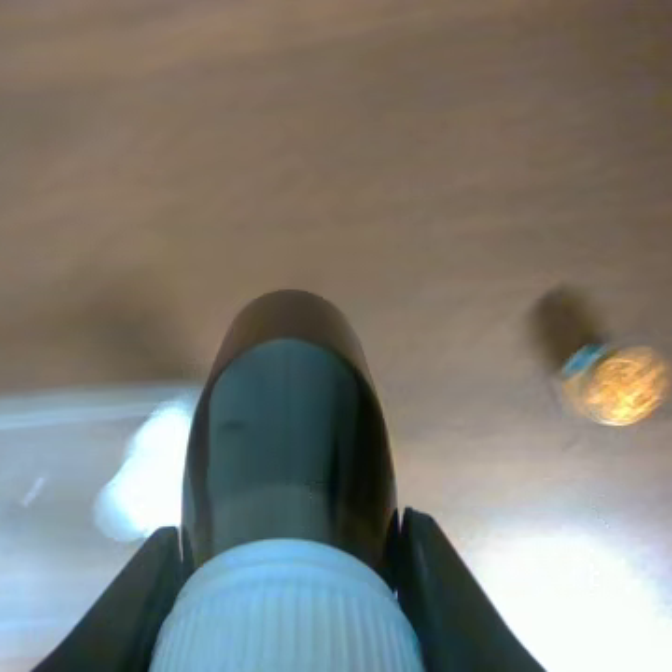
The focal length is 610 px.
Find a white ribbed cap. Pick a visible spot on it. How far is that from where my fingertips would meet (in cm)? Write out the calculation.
Where the fingertips would meet: at (256, 556), depth ≈ 9.5 cm
White ribbed cap: at (286, 607), depth ≈ 6.7 cm
Ahead = object depth - fingertip depth = 6.7 - 9.5 = -2.8 cm
Right of the fingertips ≈ 0.3 cm
Down from the fingertips ≈ -0.4 cm
Distance = sqrt(ahead^2 + right^2 + down^2) = sqrt((-2.8)^2 + 0.3^2 + (-0.4)^2) = 2.8 cm
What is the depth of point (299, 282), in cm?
41.8
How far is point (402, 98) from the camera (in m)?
0.41
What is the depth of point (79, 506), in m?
0.44
